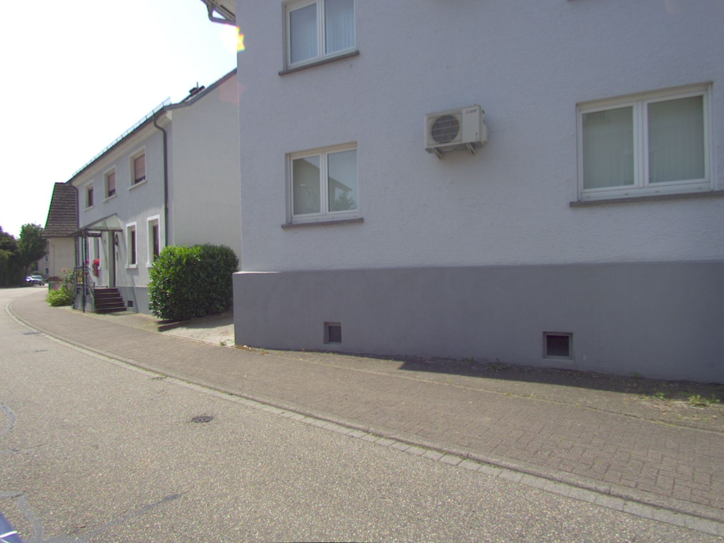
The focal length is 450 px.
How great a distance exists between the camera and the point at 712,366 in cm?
570

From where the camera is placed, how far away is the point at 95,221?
19224 mm

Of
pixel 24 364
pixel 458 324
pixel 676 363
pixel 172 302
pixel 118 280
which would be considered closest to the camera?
pixel 676 363

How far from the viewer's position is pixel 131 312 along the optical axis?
617 inches

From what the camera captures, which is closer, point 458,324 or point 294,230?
point 458,324

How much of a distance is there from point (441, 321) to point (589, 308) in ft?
6.48

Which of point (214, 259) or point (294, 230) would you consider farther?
point (214, 259)

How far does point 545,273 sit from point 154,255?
10.3 metres

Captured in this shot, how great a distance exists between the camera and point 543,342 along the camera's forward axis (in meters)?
6.42

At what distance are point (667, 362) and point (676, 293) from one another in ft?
2.71

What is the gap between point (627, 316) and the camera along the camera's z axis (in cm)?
606

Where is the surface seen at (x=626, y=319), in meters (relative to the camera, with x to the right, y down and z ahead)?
(3.36, 0.59, 6.03)

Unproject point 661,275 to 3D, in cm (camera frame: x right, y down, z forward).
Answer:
(369, 4, 588)

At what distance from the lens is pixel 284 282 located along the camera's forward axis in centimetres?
814

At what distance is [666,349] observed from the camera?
19.2 feet

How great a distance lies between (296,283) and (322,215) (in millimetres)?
1271

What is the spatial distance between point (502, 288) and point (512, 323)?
0.49 meters

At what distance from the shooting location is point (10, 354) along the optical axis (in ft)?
27.7

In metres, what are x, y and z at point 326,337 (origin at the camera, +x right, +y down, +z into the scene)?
(-0.62, 1.13, 7.89)

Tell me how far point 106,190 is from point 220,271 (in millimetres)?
9154

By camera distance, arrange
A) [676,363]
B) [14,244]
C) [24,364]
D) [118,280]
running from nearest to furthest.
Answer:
1. [676,363]
2. [24,364]
3. [118,280]
4. [14,244]

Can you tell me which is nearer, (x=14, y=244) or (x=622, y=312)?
(x=622, y=312)

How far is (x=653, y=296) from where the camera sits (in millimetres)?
5907
